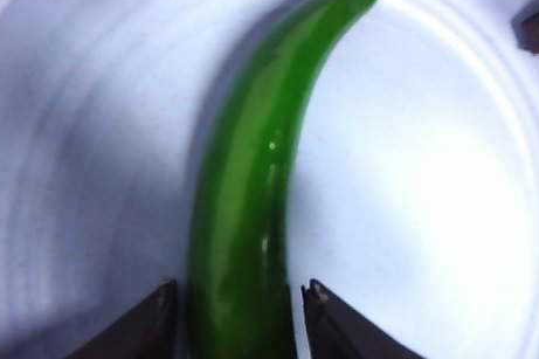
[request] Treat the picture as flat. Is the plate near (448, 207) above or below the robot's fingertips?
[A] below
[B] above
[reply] [B] above
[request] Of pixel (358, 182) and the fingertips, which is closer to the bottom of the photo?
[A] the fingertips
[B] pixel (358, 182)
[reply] [A] the fingertips
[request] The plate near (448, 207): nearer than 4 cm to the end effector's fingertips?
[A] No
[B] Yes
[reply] [A] No
